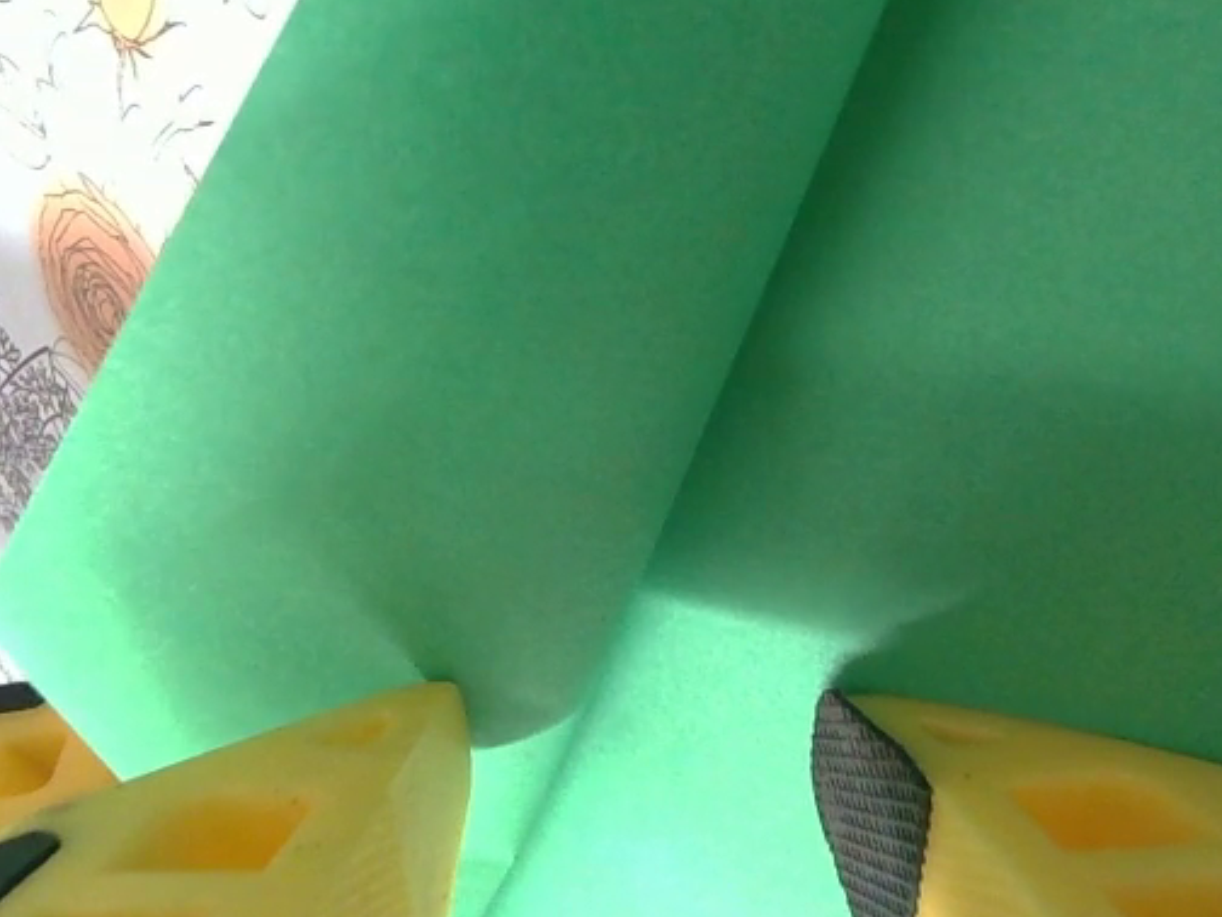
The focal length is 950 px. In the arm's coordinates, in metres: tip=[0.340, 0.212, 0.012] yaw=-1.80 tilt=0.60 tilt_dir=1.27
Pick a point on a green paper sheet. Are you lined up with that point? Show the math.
Green paper sheet: pixel (1034, 454)
Going straight down, the gripper lands at: (679, 707)
Offset right in the picture: about 0.029 m
Offset up in the picture: about 0.035 m
Picture right, in the arm's axes = (cos(yaw), sin(yaw)) = (cos(-1.80), sin(-1.80)) = (-0.227, -0.974)
Picture up, in the arm's axes = (-sin(yaw), cos(yaw)) = (0.974, -0.227)
Move = offset right * picture right + offset up * picture up = 0.029 * (-0.227, -0.974) + 0.035 * (0.974, -0.227) = (0.028, -0.036) m
New position = tip + move = (0.340, 0.212) + (0.028, -0.036) = (0.368, 0.176) m
Length of the move = sqrt(0.028^2 + (-0.036)^2) = 0.046 m
Lined up (within 0.02 m)? 0.046 >= 0.02, so no
